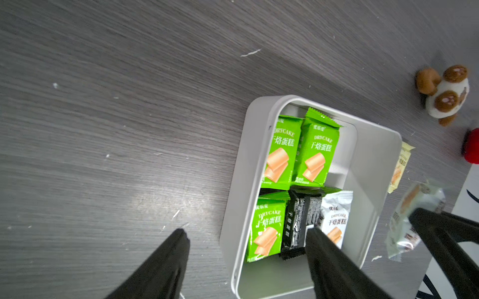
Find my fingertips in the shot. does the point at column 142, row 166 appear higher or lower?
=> higher
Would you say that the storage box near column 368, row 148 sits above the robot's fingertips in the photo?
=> yes
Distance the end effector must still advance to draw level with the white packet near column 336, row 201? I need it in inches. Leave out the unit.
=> 3.9
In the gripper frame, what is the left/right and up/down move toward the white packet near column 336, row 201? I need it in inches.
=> 4.9 to the right, then 2.8 down
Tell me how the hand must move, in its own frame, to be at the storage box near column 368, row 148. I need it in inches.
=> 7.0 to the right, then 0.8 down, then 5.6 forward
